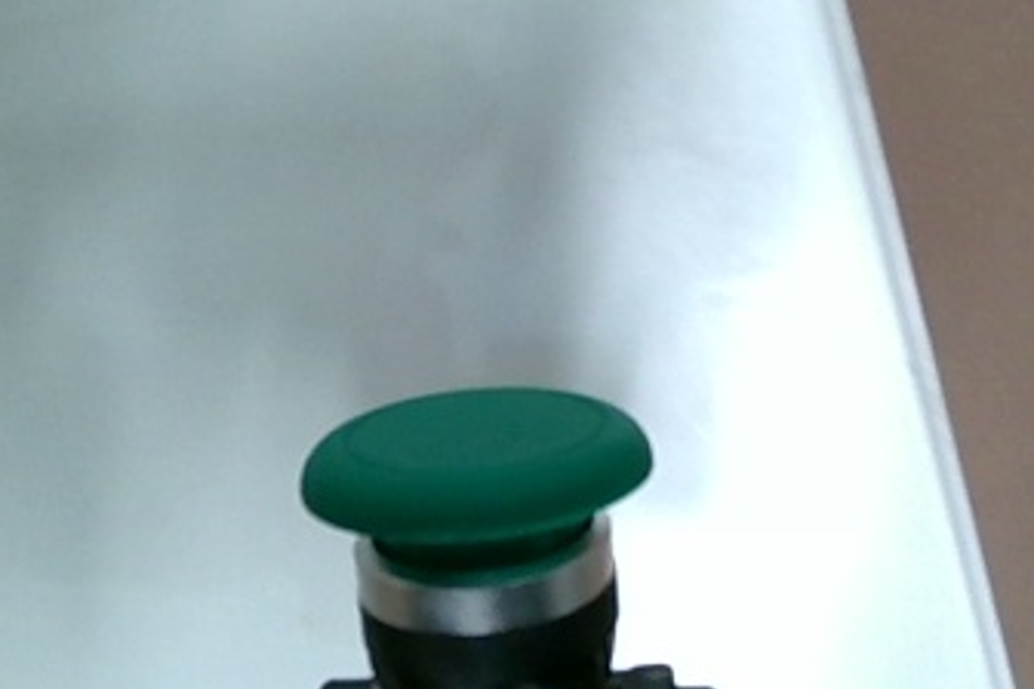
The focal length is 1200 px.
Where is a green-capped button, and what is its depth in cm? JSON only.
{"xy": [493, 472], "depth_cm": 12.7}
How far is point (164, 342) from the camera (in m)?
0.24
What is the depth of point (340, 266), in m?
0.24
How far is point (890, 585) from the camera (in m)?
0.24
